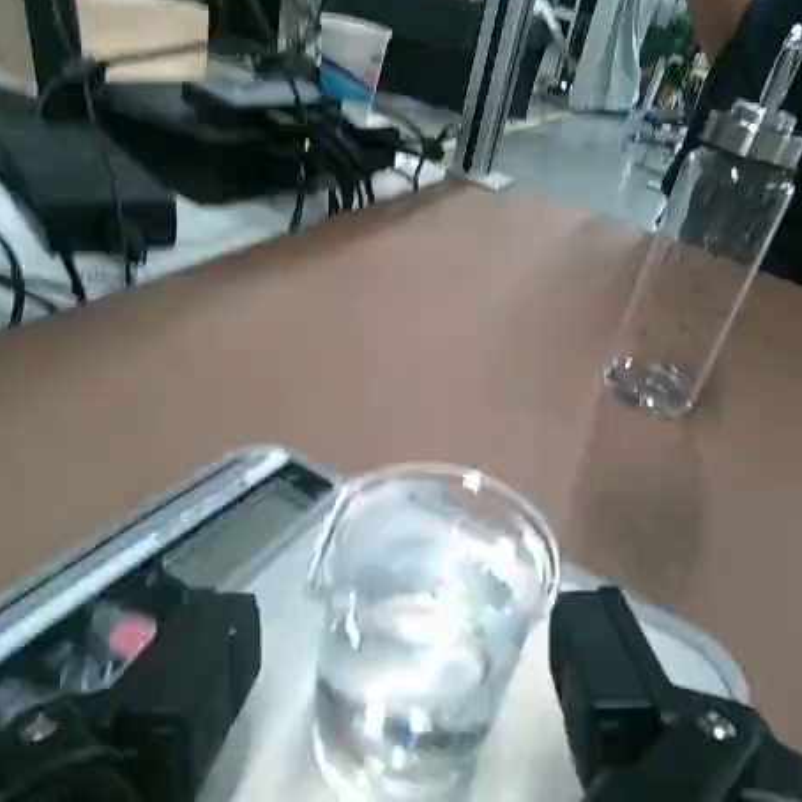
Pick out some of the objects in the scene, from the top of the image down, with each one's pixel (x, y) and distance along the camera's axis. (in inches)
white plastic cup: [354, 50], 26.0 in
black power adapter: [200, 159], 22.2 in
clear glass cup: [723, 214], 13.8 in
silver metal tray: [265, 756], 6.4 in

